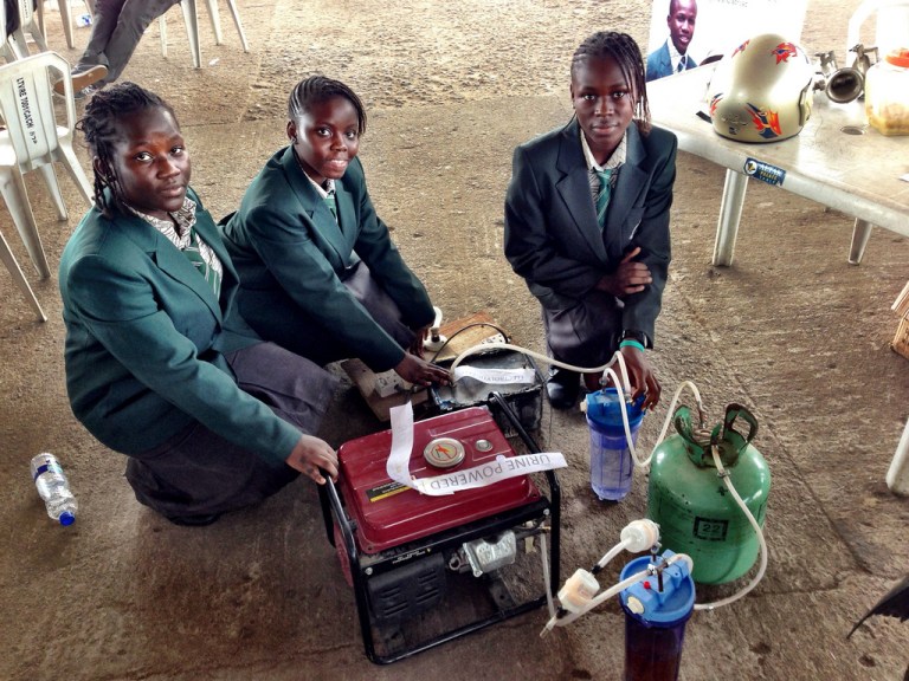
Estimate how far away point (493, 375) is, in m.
2.135
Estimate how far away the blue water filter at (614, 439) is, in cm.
214.1
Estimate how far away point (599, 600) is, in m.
1.554
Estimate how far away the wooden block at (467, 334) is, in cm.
271.3
